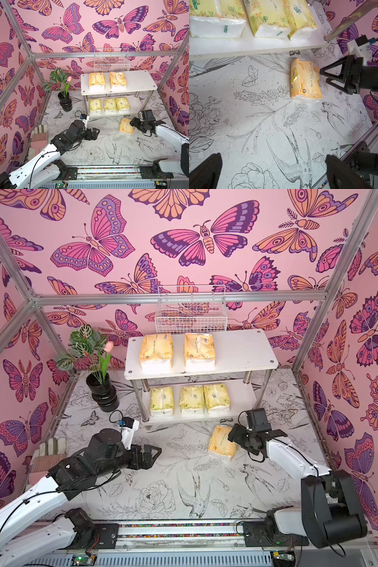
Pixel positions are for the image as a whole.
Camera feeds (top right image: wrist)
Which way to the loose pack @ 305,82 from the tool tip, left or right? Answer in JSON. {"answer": "right"}
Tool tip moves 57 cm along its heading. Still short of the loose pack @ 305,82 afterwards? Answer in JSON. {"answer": false}
